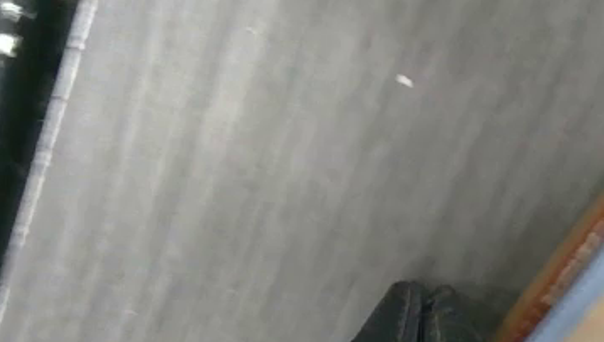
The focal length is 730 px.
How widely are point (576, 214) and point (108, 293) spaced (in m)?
0.096

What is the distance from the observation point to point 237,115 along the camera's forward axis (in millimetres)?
143

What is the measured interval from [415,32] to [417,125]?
17 mm

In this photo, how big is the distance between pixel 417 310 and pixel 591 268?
3.9cm

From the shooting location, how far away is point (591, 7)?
0.127 m

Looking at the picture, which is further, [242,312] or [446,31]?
[242,312]

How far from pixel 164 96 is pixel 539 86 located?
70 mm

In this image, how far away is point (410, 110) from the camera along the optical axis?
0.138 m

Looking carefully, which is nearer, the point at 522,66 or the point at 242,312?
the point at 522,66

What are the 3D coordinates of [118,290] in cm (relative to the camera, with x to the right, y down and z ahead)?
(-3.6, 2.5, 15.7)

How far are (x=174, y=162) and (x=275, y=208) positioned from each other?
0.069ft

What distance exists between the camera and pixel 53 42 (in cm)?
14.4

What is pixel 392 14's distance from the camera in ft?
0.436

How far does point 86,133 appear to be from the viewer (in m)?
0.148

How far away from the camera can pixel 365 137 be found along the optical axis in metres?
0.140

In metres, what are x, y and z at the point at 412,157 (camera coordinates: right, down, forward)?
(0.022, -0.003, 0.140)

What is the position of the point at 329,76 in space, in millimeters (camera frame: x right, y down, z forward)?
(6, -17, 138)

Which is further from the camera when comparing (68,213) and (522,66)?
(68,213)

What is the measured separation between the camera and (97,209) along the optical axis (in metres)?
0.152

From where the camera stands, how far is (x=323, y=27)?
13.5 centimetres

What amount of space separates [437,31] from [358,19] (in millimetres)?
15
